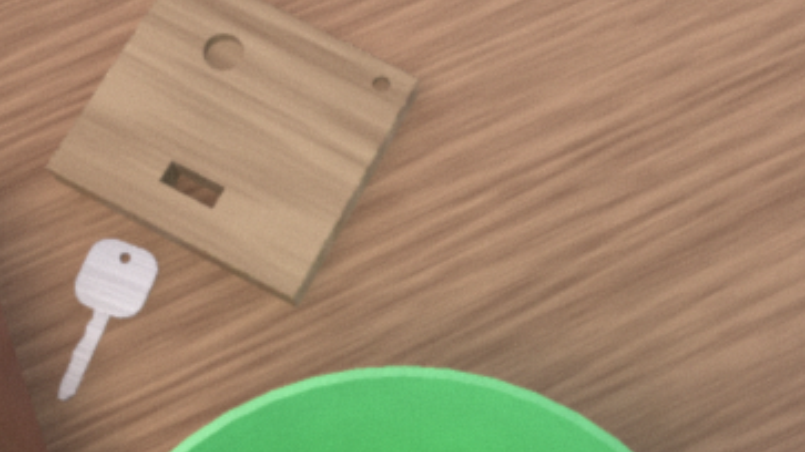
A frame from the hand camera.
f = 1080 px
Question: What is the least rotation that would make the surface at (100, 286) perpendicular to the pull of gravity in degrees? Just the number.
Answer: 0

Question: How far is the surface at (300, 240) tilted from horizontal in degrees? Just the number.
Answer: 0

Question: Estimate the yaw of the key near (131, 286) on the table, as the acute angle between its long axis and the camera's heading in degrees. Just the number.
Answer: 17

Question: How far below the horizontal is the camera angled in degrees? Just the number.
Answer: 74

